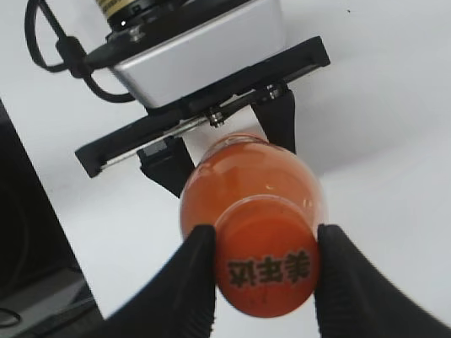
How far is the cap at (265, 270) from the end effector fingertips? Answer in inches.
About 0.4 in
